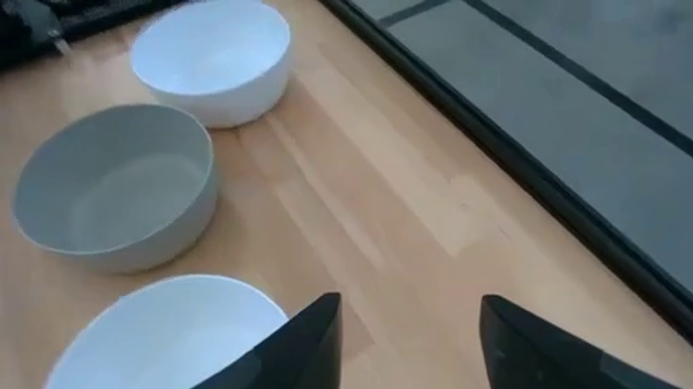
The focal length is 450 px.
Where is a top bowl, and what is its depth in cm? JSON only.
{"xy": [211, 52], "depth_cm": 49.4}
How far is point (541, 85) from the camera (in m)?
1.757
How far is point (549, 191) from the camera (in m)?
0.381
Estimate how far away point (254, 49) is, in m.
0.499
